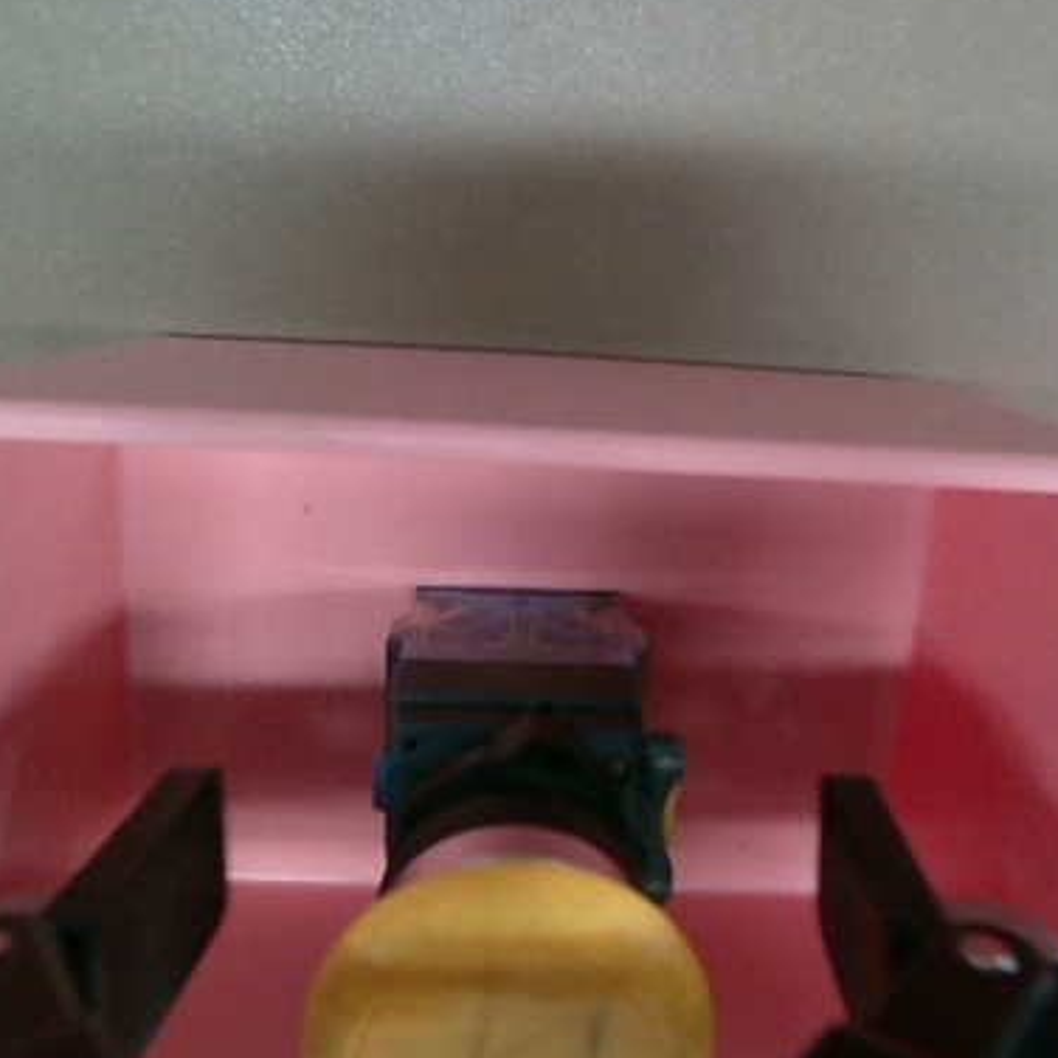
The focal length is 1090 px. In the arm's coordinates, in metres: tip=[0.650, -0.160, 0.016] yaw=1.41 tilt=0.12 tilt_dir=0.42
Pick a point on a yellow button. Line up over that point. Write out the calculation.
Yellow button: at (510, 997)
Spot straight below the gripper: (530, 745)
Offset right in the picture ≈ -0.002 m
Offset up in the picture ≈ 0.020 m, after correcting for the viewing angle (in raw pixels, the point is below the landing spot)
Picture right, in the arm's axes = (cos(yaw), sin(yaw)) = (cos(1.41), sin(1.41)) = (0.160, 0.987)
Picture up, in the arm's axes = (-sin(yaw), cos(yaw)) = (-0.987, 0.160)
Move = offset right · picture right + offset up · picture up = -0.002 · (0.160, 0.987) + 0.020 · (-0.987, 0.160) = (-0.020, 0.001) m
Target = tip + move = (0.650, -0.160) + (-0.020, 0.001) = (0.630, -0.159) m
Length of the move = √((-0.020)² + 0.001²) = 0.02002 m
Already lined up (within 0.02 m)? 0.02002 ≥ 0.02, so no
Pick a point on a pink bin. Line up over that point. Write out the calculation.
Pink bin: at (541, 437)
Spot straight below the gripper: (530, 745)
Offset right in the picture ≈ 0.002 m
Offset up in the picture ≈ 0.069 m
Picture right, in the arm's axes = (cos(yaw), sin(yaw)) = (cos(1.41), sin(1.41)) = (0.160, 0.987)
Picture up, in the arm's axes = (-sin(yaw), cos(yaw)) = (-0.987, 0.160)
Move = offset right · picture right + offset up · picture up = 0.002 · (0.160, 0.987) + 0.069 · (-0.987, 0.160) = (-0.068, 0.013) m
Target = tip + move = (0.650, -0.160) + (-0.068, 0.013) = (0.582, -0.147) m
Length of the move = √((-0.068)² + 0.013²) = 0.069 m
Already lined up (within 0.02 m)? 0.069 ≥ 0.02, so no
